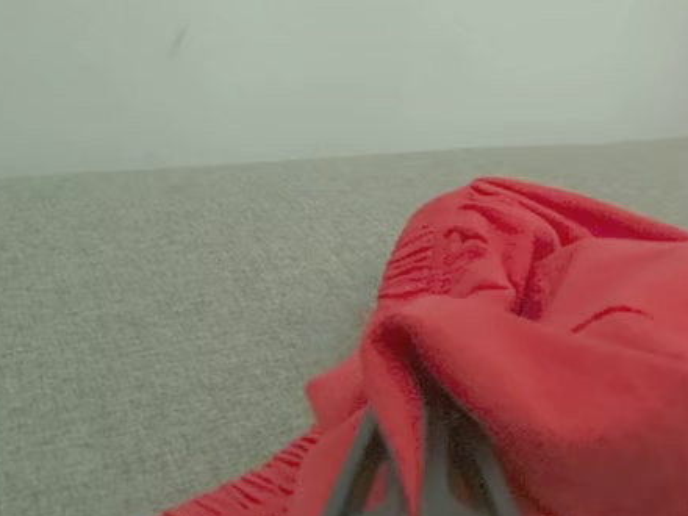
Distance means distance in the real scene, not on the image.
- Give an estimate of the distance between the spot at pixel (139, 415) and the spot at pixel (286, 374). Round it.
- About 4 cm
- What is the depth value of the spot at pixel (10, 365)? Round it.
- About 21 cm
- Check whether the distance from the camera to the spot at pixel (139, 415) is below 8.1 cm. True or false?
- False
- Of the spot at pixel (150, 230) and the spot at pixel (286, 374), which has the smaller depth?
- The spot at pixel (286, 374)
- Which has the larger depth value, the spot at pixel (254, 14) or the spot at pixel (82, 322)?
- The spot at pixel (254, 14)
